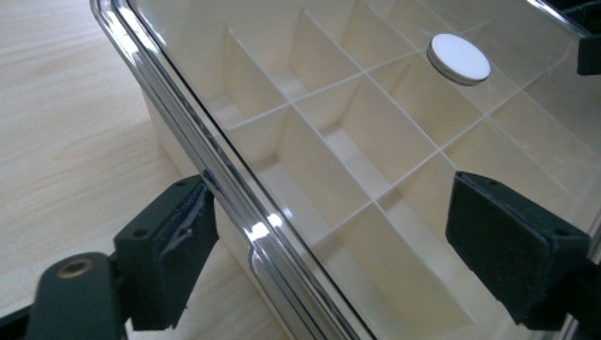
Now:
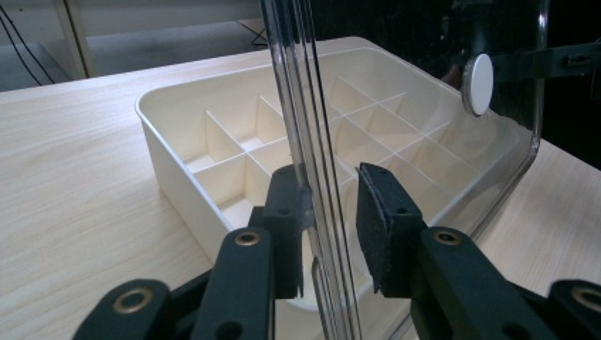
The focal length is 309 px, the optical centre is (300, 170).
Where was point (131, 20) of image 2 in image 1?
out of view
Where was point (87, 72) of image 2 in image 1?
out of view
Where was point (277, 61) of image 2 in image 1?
moved
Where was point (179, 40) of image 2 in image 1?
out of view
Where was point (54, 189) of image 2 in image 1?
[1, 135]
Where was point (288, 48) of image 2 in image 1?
moved
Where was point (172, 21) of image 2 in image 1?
out of view
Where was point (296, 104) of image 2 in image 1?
moved
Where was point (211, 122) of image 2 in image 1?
[235, 47]
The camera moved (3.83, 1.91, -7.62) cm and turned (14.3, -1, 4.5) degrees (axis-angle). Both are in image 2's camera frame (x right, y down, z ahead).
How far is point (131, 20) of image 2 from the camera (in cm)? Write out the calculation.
Same point in image 1: out of view, so can't triangulate
Depth by eye ≈ 125.2 cm
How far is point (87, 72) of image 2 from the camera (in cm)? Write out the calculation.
Same point in image 1: out of view, so can't triangulate
Depth by eye ≈ 127.2 cm
